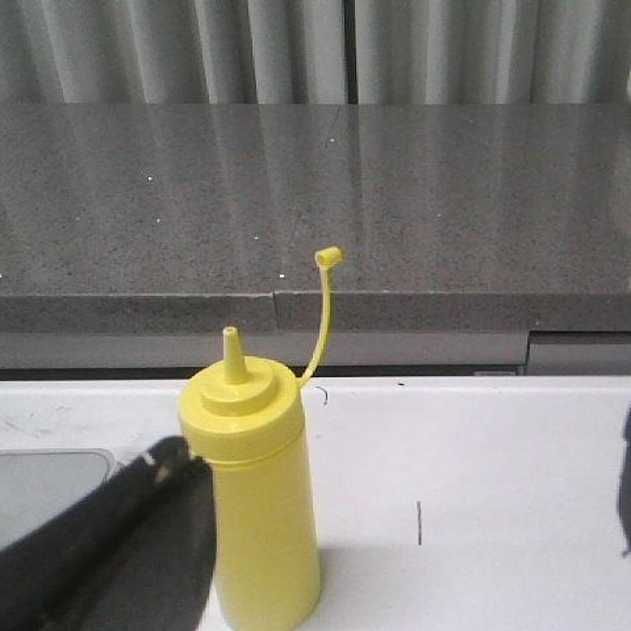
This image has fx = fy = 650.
[request] hand lined up w/ the bottle seen at (242, 421) to within 5cm?
1. Yes
2. No
[reply] 2.
[request] If the end effector travels 9cm straight along where it's pointed, does it stop short of the bottle seen at (242, 421)?
1. No
2. Yes
[reply] 2.
